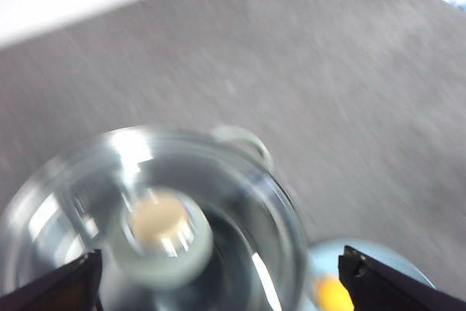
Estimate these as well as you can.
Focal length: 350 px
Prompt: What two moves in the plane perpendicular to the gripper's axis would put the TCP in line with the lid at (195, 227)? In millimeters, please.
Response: 20 to the left, 45 down

